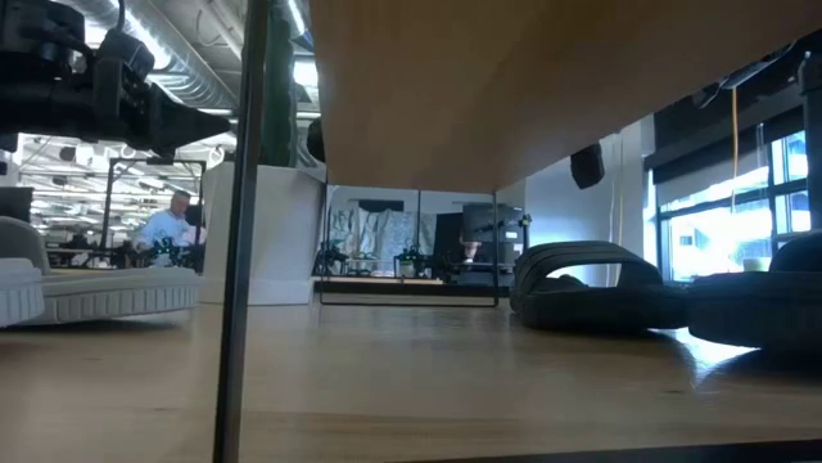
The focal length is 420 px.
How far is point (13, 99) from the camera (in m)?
0.398
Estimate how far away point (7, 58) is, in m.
0.411
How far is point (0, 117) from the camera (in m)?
0.403
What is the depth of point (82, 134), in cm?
42.9
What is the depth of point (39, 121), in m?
0.411
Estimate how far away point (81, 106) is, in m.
0.412
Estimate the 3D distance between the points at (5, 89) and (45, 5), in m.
0.093
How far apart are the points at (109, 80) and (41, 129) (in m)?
0.126
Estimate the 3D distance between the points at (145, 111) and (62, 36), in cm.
11.7
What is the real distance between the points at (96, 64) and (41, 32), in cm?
11.9
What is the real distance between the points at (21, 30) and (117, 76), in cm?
14.2
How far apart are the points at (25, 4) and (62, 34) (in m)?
0.034
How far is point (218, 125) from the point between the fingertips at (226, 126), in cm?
0.9
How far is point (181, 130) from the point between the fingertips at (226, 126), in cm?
4.6
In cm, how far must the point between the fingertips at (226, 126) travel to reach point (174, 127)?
5.3
